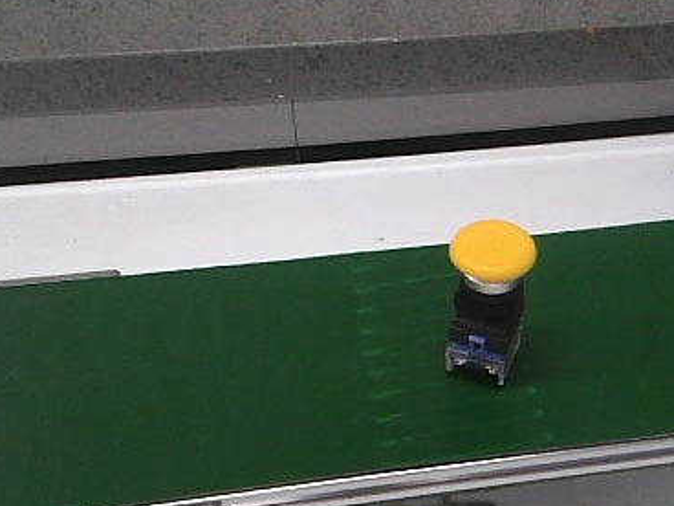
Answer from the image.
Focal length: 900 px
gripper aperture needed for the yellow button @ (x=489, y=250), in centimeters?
Roughly 3.7 centimeters.
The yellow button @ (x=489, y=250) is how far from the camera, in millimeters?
The depth is 381 millimeters.
